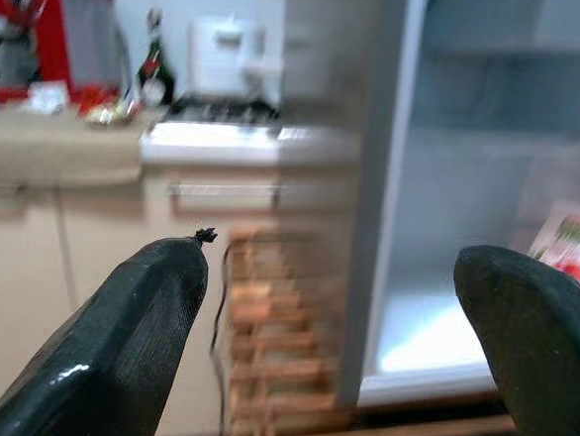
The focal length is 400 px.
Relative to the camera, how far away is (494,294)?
0.276 ft

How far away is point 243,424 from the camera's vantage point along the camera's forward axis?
1.231 feet

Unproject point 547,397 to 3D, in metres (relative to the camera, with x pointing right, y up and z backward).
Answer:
(0.044, -0.031, -0.067)

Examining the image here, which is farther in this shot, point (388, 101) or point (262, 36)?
point (262, 36)

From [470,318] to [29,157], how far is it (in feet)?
2.41

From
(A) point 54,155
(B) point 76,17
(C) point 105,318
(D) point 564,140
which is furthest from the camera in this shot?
(B) point 76,17

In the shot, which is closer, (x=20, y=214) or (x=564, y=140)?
(x=564, y=140)

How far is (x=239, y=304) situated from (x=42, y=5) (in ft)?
2.68

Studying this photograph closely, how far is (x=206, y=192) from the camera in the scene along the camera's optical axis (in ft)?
2.41

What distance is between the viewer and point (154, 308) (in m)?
0.07

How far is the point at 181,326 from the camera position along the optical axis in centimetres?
8.5

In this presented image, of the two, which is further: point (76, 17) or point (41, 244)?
point (76, 17)

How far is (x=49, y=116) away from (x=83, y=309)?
91.2cm

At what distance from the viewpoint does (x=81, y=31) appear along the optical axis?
2.999 feet

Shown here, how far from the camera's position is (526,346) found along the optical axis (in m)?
0.07

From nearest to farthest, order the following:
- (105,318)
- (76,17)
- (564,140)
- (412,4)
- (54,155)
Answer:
(105,318), (412,4), (564,140), (54,155), (76,17)

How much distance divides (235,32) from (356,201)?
0.75 meters

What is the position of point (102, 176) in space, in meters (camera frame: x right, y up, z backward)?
(-0.312, 0.069, -0.678)

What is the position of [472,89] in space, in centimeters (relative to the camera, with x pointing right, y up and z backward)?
(30.2, 21.2, -65.5)

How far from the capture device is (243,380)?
422 millimetres

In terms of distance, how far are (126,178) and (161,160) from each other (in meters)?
0.07

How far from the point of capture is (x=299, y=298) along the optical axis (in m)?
0.54

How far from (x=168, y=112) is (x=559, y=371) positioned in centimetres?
91.0
